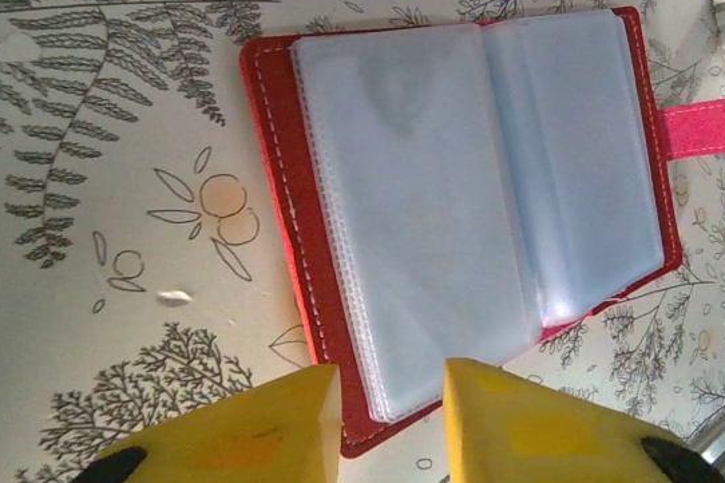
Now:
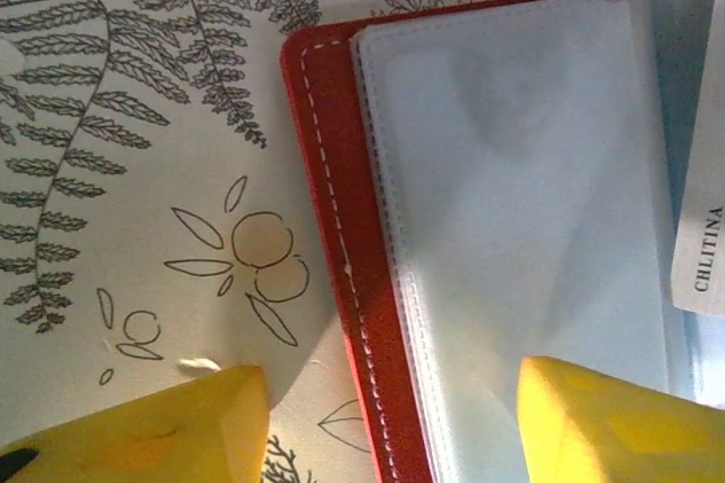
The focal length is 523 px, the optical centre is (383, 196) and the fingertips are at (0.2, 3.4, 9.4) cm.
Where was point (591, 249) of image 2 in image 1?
[461, 201]
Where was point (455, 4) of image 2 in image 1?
[356, 29]
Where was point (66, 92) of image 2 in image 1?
[73, 77]
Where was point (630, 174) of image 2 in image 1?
[481, 148]
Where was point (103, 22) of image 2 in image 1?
[103, 27]
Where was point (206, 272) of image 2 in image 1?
[180, 220]
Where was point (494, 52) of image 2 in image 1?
[386, 61]
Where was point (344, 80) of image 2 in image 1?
[286, 75]
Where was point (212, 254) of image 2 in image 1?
[184, 206]
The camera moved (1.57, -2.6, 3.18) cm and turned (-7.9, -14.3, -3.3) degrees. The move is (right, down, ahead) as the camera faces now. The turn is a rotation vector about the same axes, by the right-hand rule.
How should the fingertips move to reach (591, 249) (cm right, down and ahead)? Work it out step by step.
Match in image 1: (461, 201)
Lens distortion: small
Corrected for the turn = (461, 201) rotated by (7.9, 14.3, 3.3) degrees = (606, 135)
Shift in y = 135 - 249 = -114 px
Pixels from centre = 135 - 196 = -61 px
Depth = (focal length * move down - pixels from centre * move ahead) / shift = (523 * (-2.6) - (-61) * 3.18) / (-114) = (-1359.8 - (-193.98)) / (-114) = -1165.82 / (-114) = 10.2 cm
Right of the camera = (x - centre x) * depth / focal length = (591 - 383) * 10.2 / 523 = 4.1 cm
Down from the camera = (y - centre y) * depth / focal length = (249 - 196) * 10.2 / 523 = 1.0 cm
From the fingertips = (right, down, depth) - fingertips = (4.1, 1.0, 10.2) - (0.2, 3.4, 9.4) = (3.9, -2.4, 0.8) cm
If I closed now, would that point be between the fingertips? no
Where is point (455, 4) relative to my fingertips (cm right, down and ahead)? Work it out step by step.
Match in image 1: (356, 29)
Lens distortion: small
Corrected for the turn = (356, 29) rotated by (7.9, 14.3, 3.3) degrees = (503, -57)
Shift in y = -57 - 4 = -61 px
Pixels from centre = -57 - 196 = -253 px
Depth = (focal length * move down - pixels from centre * move ahead) / shift = (523 * (-2.6) - (-253) * 3.18) / (-61) = (-1359.8 - (-804.54)) / (-61) = -555.26 / (-61) = 9.1 cm
Right of the camera = (x - centre x) * depth / focal length = (455 - 383) * 9.1 / 523 = 1.3 cm
Down from the camera = (y - centre y) * depth / focal length = (4 - 196) * 9.1 / 523 = -3.3 cm
From the fingertips = (right, down, depth) - fingertips = (1.3, -3.3, 9.1) - (0.2, 3.4, 9.4) = (1.1, -6.7, -0.3) cm
If I closed now, would that point be between the fingertips? no
